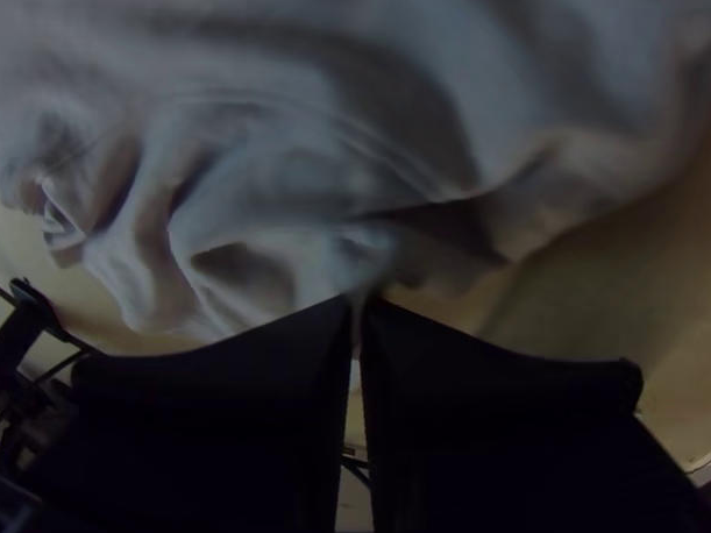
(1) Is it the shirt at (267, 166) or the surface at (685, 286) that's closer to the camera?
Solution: the shirt at (267, 166)
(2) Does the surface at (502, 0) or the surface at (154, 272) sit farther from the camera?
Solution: the surface at (154, 272)
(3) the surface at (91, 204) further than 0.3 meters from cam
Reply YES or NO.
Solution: NO
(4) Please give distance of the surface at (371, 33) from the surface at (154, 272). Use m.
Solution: 0.107 meters
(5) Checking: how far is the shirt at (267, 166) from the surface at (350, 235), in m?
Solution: 0.029 meters
